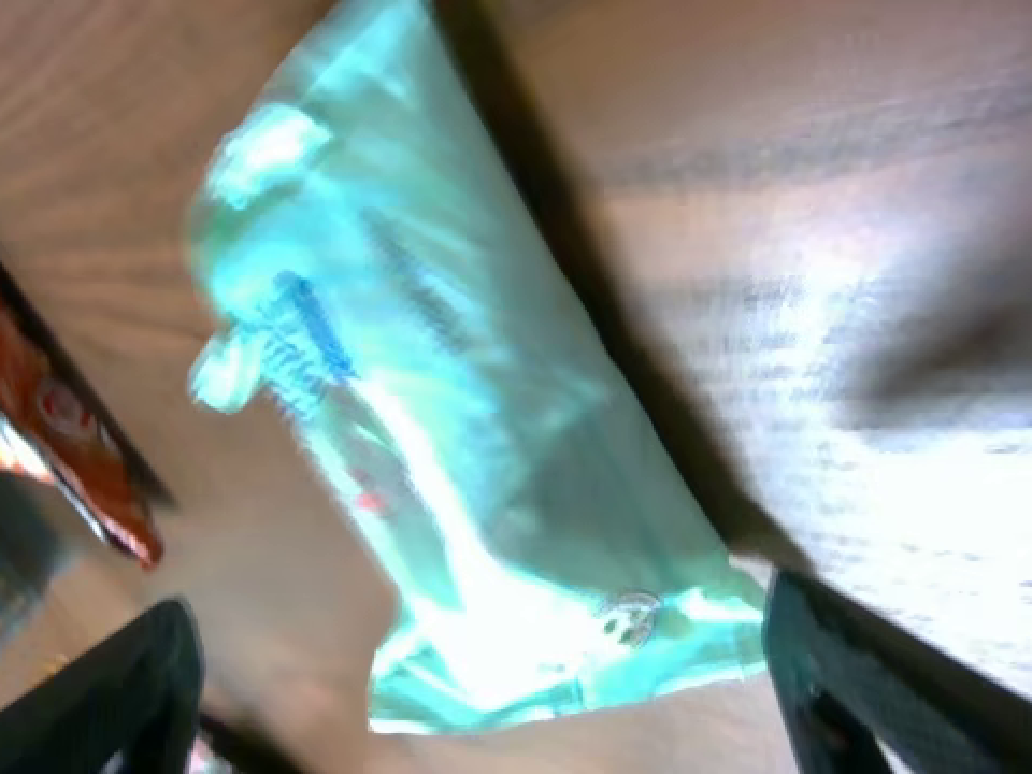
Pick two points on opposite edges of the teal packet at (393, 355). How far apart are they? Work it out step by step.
Real span ≈ 11.9 cm
Edges: (253, 111), (595, 708)
Span in the image = sqrt((595 - 253)^2 + (708 - 111)^2) = 688 px
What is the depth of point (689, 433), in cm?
12.3
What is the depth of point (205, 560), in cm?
35.6
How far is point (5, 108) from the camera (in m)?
0.205
